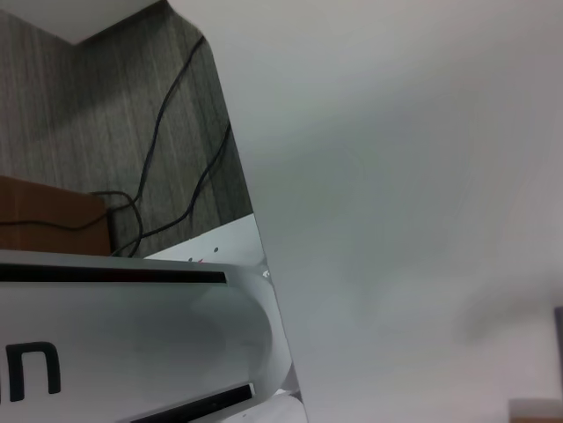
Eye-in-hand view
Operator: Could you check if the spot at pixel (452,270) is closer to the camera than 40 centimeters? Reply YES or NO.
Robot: YES
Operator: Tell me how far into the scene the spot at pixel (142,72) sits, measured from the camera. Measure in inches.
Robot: The camera is 53.0 inches from the spot at pixel (142,72).
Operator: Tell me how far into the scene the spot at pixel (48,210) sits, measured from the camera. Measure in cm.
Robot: Depth: 116.7 centimeters.
